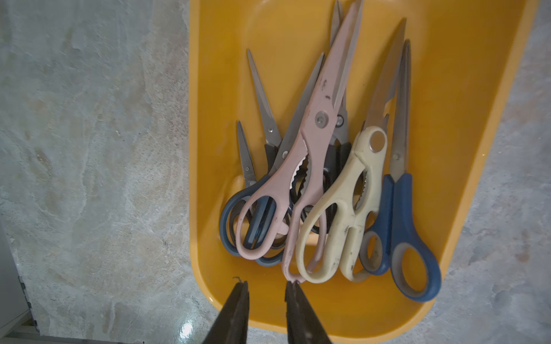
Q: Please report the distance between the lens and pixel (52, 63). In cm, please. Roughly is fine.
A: 18
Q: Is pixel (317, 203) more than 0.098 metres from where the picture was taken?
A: yep
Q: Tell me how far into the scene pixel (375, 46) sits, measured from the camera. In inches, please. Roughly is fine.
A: 6
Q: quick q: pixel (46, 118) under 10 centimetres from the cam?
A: nope
